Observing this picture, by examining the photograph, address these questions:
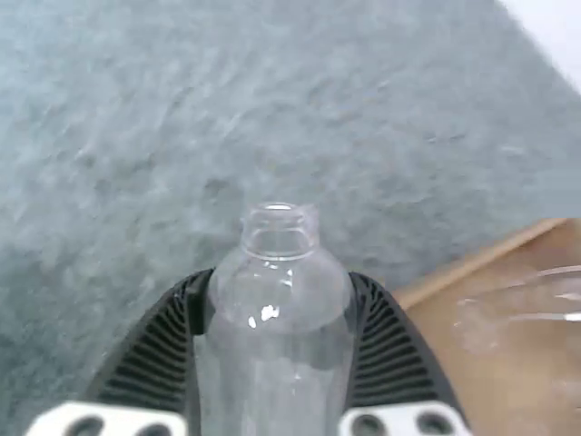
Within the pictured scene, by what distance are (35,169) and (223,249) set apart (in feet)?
0.387

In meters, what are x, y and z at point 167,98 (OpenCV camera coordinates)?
(-0.087, -0.079, 0.272)

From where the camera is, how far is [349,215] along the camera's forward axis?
27.8cm

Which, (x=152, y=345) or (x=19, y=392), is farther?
(x=19, y=392)

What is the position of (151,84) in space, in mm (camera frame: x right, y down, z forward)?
(-97, -88, 272)

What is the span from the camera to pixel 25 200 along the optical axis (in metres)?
0.233

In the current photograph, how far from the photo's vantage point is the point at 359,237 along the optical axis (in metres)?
0.275

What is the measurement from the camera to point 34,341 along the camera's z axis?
0.216m

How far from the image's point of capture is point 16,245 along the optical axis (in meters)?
0.225

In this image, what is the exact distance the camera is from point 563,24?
0.383 metres

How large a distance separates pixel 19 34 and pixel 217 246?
188 mm

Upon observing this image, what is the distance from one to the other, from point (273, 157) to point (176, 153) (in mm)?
63

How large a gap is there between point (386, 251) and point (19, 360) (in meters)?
0.220

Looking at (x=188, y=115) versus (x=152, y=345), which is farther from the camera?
(x=188, y=115)

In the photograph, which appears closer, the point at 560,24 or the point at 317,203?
the point at 317,203

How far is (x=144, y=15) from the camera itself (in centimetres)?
28.7

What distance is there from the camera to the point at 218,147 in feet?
0.886
